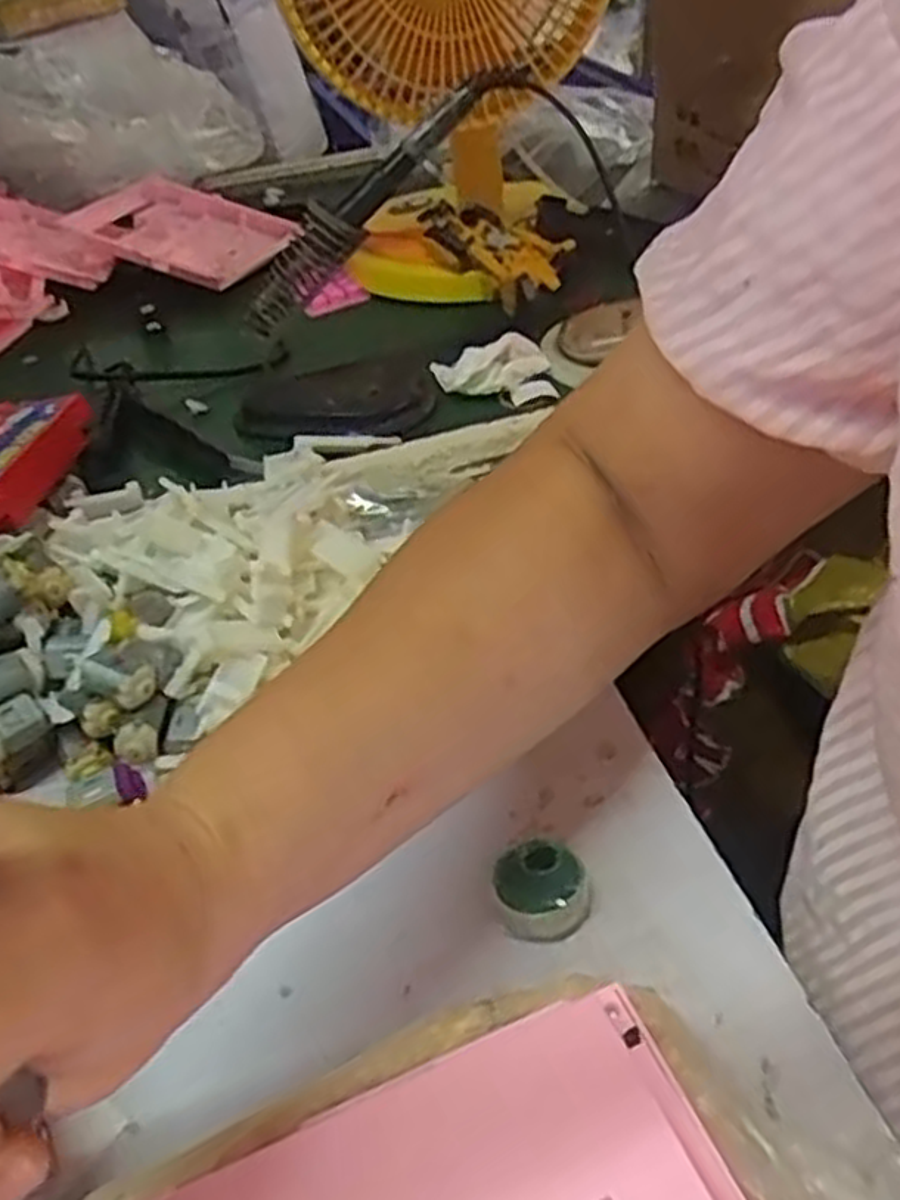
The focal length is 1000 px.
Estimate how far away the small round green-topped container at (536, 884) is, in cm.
34.8
